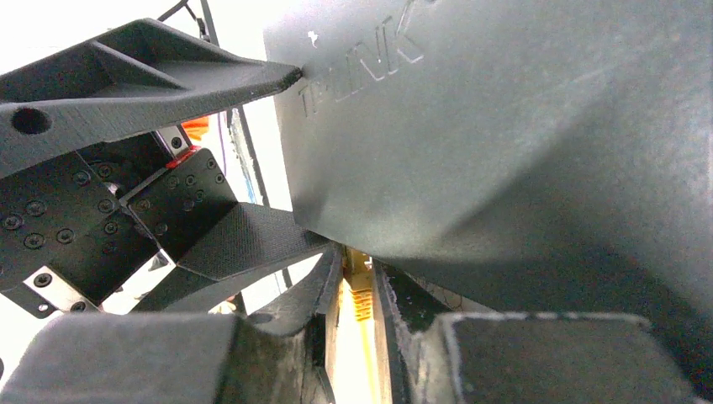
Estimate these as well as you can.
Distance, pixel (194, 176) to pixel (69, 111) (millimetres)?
80 mm

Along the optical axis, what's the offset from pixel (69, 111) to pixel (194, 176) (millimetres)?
79 mm

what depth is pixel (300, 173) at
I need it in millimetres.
149 mm

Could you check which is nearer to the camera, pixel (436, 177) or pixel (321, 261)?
pixel (436, 177)

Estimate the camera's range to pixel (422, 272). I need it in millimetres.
79 mm

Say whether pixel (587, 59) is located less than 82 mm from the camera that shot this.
yep

